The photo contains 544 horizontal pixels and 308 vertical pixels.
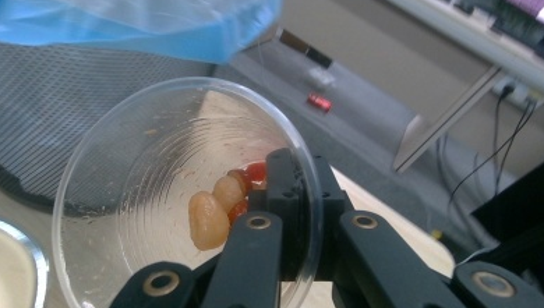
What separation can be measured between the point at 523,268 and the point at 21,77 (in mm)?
1490

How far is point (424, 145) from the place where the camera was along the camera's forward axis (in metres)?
1.438

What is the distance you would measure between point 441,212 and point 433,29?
854 millimetres

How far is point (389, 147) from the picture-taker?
1.706 metres

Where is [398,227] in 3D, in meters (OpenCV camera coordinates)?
(0.168, 0.098, 0.408)

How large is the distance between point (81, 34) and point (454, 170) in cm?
202.6

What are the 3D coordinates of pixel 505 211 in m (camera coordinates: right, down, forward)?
(0.923, 0.226, 1.213)

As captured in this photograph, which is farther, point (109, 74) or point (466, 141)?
point (466, 141)

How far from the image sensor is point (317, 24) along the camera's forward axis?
55.50 inches

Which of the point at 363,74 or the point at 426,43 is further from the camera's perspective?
the point at 363,74

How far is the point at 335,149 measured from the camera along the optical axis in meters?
1.502

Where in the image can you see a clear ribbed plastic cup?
(180, 194)

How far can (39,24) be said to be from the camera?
115mm

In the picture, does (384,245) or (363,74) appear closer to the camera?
(384,245)

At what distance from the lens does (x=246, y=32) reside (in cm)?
15.4

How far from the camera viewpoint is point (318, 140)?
1501mm

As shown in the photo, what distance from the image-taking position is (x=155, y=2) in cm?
12.2

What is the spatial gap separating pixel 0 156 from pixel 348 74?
210.7 centimetres
